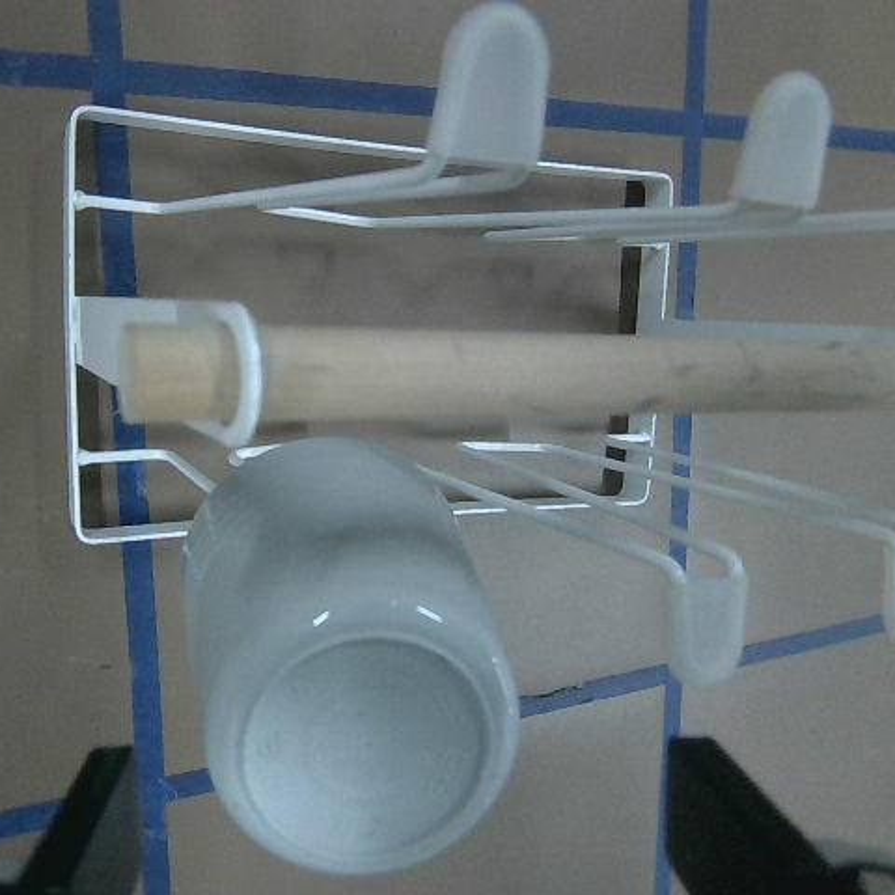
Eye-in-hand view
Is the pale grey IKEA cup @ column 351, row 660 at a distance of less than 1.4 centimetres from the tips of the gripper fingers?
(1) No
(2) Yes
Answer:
1
